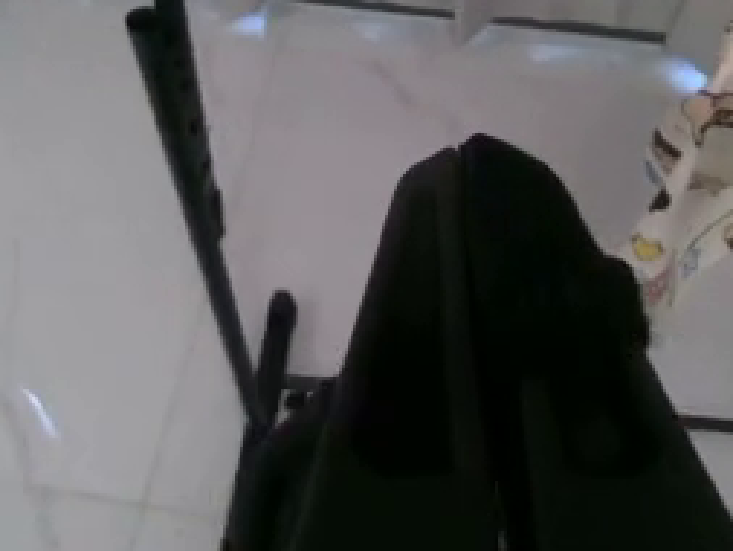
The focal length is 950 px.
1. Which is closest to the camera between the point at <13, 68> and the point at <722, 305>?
the point at <722, 305>
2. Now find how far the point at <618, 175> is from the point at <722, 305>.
about 0.26 meters
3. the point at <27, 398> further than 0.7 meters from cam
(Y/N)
Y
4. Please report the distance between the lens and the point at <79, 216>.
about 1.44 meters
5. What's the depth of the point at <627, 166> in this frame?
about 1.48 meters
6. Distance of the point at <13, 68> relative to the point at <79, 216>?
about 0.34 meters
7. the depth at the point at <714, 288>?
about 1.38 meters
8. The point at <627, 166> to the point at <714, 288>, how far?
about 0.24 meters
